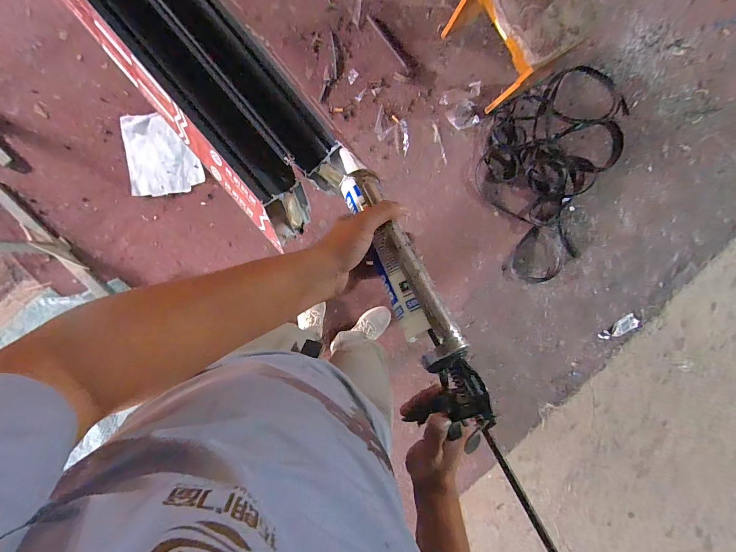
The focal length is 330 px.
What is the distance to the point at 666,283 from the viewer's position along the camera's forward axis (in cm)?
147.8

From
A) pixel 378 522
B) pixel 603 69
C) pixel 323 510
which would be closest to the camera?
pixel 323 510

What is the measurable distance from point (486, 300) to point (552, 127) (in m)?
0.772

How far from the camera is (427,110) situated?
4.490 feet

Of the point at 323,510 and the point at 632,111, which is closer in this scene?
the point at 323,510

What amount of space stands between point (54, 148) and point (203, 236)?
1.965 feet

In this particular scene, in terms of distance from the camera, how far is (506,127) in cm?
140.6

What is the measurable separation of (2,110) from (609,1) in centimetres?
241.1

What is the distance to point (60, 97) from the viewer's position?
1.253 meters

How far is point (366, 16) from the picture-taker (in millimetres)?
1333

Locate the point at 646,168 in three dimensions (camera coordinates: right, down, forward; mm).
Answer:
(1186, -456, 1423)

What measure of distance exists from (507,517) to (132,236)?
1954 millimetres

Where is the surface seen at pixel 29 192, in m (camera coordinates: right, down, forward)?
(-1.232, -0.306, 1.219)

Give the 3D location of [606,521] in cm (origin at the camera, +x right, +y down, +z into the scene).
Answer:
(109.0, 112.0, 153.0)

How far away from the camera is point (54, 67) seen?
4.177ft

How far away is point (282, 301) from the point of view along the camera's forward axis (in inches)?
13.44

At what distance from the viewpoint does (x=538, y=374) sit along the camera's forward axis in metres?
1.474

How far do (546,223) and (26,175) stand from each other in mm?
2009

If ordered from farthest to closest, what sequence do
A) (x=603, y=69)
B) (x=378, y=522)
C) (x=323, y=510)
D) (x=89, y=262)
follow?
(x=603, y=69) → (x=89, y=262) → (x=378, y=522) → (x=323, y=510)

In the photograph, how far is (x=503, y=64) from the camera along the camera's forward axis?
54.14 inches

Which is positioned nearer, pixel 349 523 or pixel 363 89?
pixel 349 523

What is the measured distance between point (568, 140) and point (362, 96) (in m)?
0.886

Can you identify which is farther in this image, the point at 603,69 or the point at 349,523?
the point at 603,69
